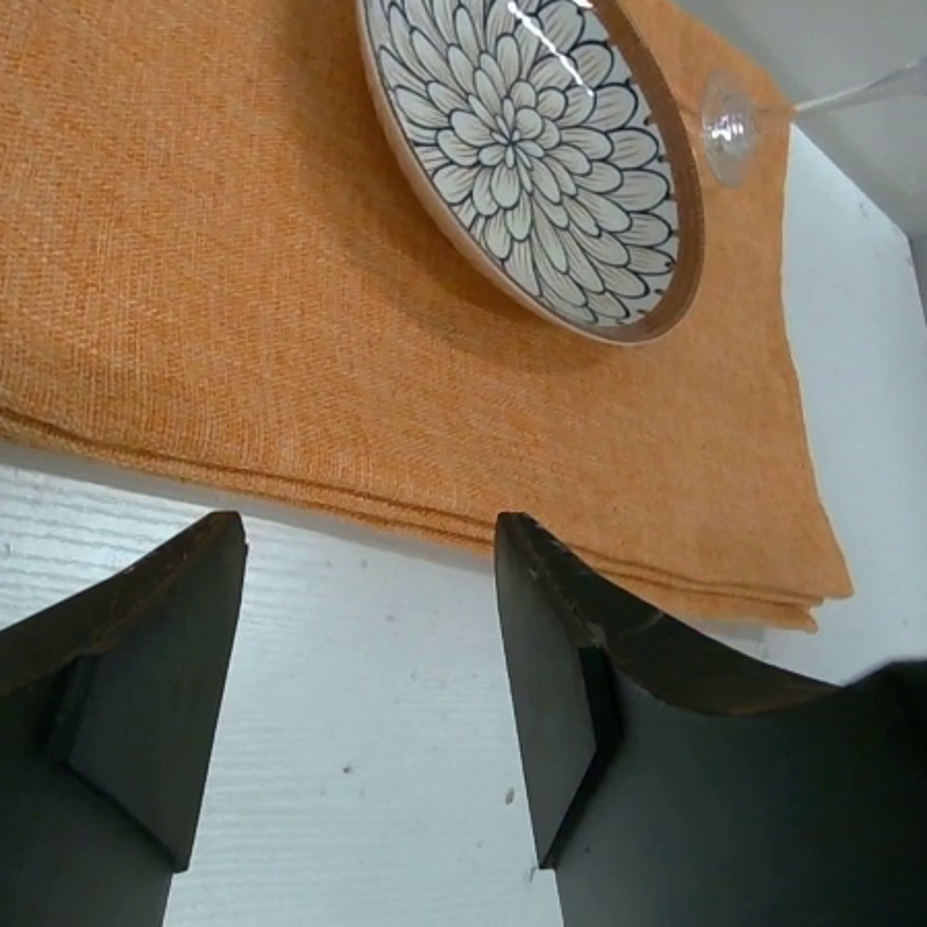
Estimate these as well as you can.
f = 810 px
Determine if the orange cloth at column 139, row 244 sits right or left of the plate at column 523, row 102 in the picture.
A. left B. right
A

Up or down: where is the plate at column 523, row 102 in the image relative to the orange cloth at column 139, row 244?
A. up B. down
A

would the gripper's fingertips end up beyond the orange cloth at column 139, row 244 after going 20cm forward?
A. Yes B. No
A

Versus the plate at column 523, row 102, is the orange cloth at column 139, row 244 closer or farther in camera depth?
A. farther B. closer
B

